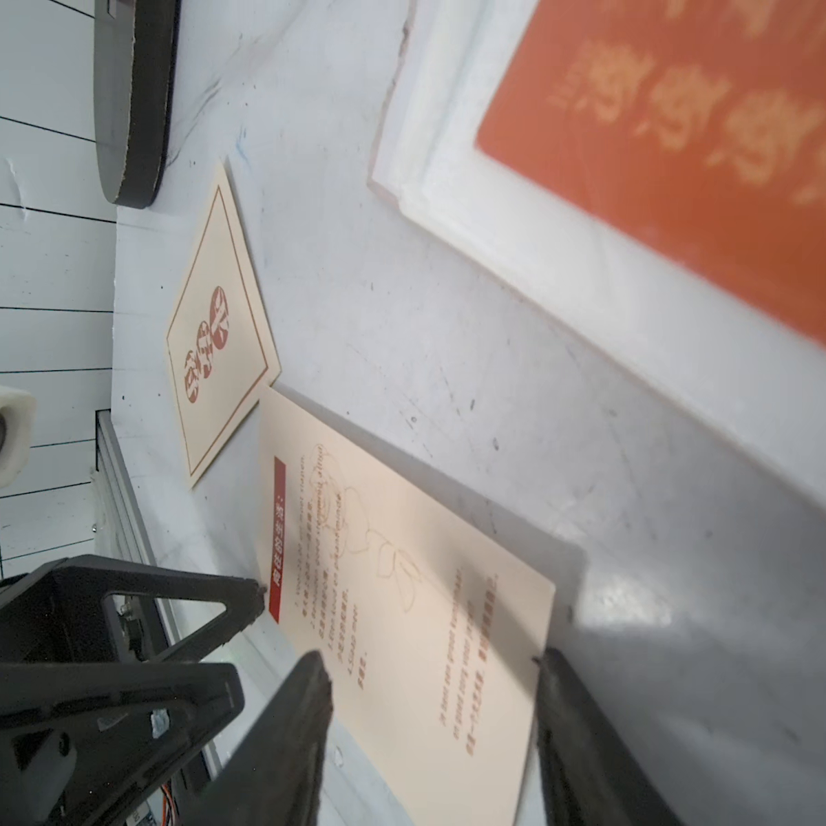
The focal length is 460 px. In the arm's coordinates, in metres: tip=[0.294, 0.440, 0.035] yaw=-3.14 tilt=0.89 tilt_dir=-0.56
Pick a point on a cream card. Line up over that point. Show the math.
Cream card: at (419, 606)
Where the gripper would land: (486, 646)
Offset right in the image ≈ -0.023 m
Offset up in the image ≈ 0.001 m
Image right, in the arm's axes = (cos(yaw), sin(yaw)) = (cos(-3.14), sin(-3.14)) = (-1.000, -0.002)
Image up, in the arm's axes = (-sin(yaw), cos(yaw)) = (0.002, -1.000)
Move = offset right × image right + offset up × image up = -0.023 × (-1.000, -0.002) + 0.001 × (0.002, -1.000) = (0.023, -0.001) m
Target = tip + move = (0.294, 0.440) + (0.023, -0.001) = (0.317, 0.439) m
Distance to move = √(0.023² + (-0.001)²) = 0.023 m
Lined up to begin with (within 0.02 m)? 0.023 ≥ 0.02, so no
